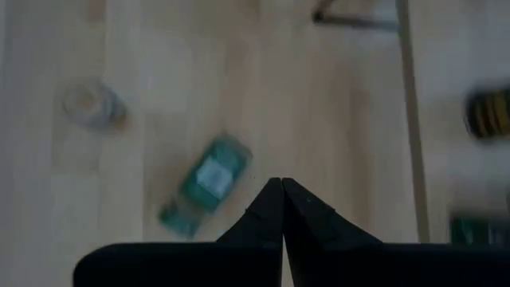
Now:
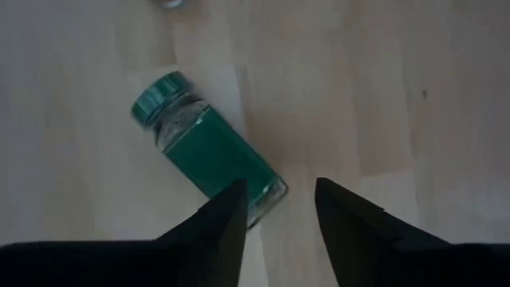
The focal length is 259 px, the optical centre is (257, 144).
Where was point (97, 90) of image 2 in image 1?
[20, 183]
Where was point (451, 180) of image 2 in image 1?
[284, 274]
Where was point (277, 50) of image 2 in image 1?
[176, 172]
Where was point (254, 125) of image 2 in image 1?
[149, 224]
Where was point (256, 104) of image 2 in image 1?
[153, 209]
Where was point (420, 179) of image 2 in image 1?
hidden
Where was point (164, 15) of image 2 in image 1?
[94, 135]
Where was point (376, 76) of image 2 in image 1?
[242, 198]
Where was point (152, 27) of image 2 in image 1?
[82, 142]
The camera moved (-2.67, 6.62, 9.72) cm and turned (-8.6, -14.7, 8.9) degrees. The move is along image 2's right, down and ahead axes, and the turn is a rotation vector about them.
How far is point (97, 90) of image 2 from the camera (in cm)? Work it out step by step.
In image 1: (20, 183)
Lens distortion: small
With the camera's turn undone = (20, 183) rotated by (8.6, 14.7, -8.9) degrees = (127, 166)
Disparity in y = 166 − 90 = 76 px
Pixels from centre = 166 − 144 = 22 px
Depth = (focal length × move down − pixels from centre × move ahead) ÷ disparity = (259 × 6.62 − 22 × 9.72) ÷ 76 = (1714.58 − 213.84) ÷ 76 = 1500.74 ÷ 76 = 19.7 cm
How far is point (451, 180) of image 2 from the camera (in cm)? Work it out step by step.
In image 1: (284, 274)
Lens distortion: small
With the camera's turn undone = (284, 274) rotated by (8.6, 14.7, -8.9) degrees = (368, 225)
Disparity in x = 368 − 451 = -83 px
Pixels from centre = 368 − 257 = 111 px
Depth = (focal length × move right − pixels from centre × move ahead) ÷ disparity = (259 × (-2.67) − 111 × 9.72) ÷ (-83) = (-691.53 − 1078.92) ÷ (-83) = -1770.45 ÷ (-83) = 21.3 cm
